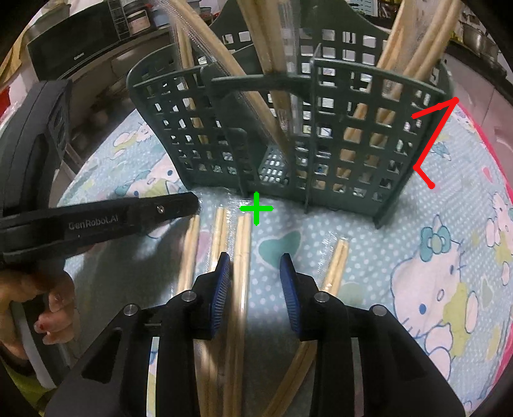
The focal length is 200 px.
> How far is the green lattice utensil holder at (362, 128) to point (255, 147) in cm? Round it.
Around 7cm.
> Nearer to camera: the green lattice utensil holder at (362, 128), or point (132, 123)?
The green lattice utensil holder at (362, 128).
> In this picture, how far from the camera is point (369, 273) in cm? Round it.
Around 11cm.
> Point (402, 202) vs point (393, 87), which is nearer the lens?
Point (393, 87).
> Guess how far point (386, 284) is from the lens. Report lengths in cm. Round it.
Around 10cm.
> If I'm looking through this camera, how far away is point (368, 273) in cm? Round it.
Around 11cm.
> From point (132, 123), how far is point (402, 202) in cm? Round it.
Around 43cm.
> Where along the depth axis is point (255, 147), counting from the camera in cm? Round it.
Around 12cm.
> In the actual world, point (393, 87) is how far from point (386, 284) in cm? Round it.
Around 11cm.
